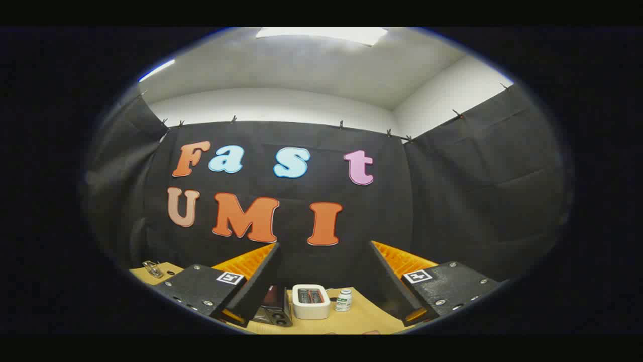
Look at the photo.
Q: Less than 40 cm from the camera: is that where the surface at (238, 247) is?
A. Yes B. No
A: B. No
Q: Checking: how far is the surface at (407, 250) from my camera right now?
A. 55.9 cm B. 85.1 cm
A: B. 85.1 cm
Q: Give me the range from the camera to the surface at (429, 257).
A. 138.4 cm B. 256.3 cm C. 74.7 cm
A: C. 74.7 cm
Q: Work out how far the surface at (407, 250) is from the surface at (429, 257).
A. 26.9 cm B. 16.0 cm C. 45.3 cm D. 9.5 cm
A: B. 16.0 cm
